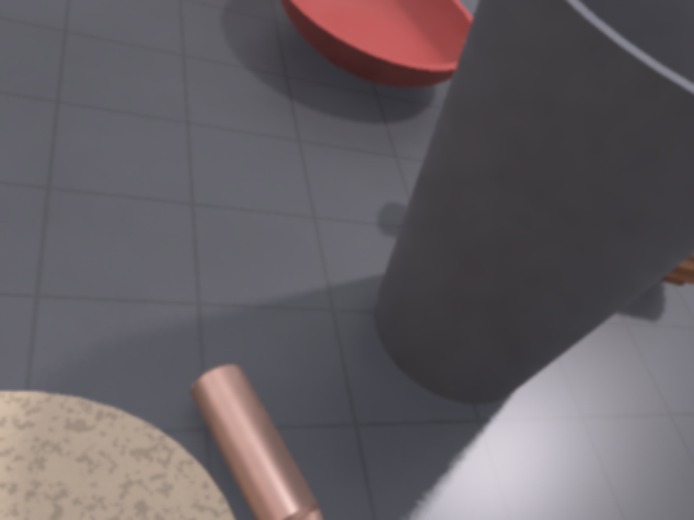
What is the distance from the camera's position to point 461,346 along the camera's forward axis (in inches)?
6.05

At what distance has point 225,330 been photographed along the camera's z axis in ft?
0.55

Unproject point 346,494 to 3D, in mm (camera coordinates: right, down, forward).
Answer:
(0, 55, 145)

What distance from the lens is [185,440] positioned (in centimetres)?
14.4

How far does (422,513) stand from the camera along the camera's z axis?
0.483ft

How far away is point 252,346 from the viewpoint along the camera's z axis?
0.17 meters

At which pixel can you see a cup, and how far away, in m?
(589, 144), 0.106 m

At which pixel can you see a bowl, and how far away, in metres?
(370,12), 0.297 metres

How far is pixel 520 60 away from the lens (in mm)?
110

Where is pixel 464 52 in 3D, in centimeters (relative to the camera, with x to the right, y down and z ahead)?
(2.4, -4.0, 13.0)

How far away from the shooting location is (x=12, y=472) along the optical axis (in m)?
0.13

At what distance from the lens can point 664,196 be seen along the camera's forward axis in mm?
107
